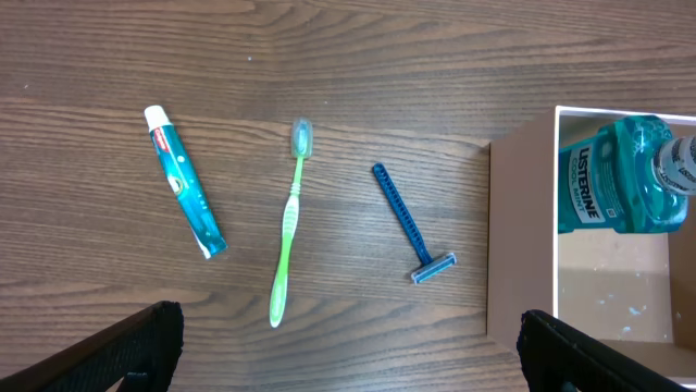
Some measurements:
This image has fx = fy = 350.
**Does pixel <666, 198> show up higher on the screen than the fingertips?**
Yes.

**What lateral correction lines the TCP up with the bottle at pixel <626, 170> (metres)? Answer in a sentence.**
The off-center distance of the bottle at pixel <626, 170> from the gripper centerline is 0.173 m right.

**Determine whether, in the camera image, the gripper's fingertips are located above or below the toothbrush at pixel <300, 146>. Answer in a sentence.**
The gripper's fingertips appear below the toothbrush at pixel <300, 146> in the camera image.

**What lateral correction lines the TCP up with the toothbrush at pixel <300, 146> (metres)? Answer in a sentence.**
The off-center distance of the toothbrush at pixel <300, 146> from the gripper centerline is 0.043 m left.

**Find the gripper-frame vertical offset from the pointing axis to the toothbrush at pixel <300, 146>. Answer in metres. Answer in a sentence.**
In gripper coordinates, the vertical correction needed to align with the toothbrush at pixel <300, 146> is 0.026 m down.

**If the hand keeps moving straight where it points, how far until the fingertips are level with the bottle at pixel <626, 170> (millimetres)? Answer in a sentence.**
Only counting the approach direction, the bottle at pixel <626, 170> is forward of the fingertip plane by 133 mm.

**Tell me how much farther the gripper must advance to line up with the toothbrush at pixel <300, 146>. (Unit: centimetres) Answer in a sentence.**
In the pointing direction, the distance still to close between the jaws and the toothbrush at pixel <300, 146> is 23.2 cm.

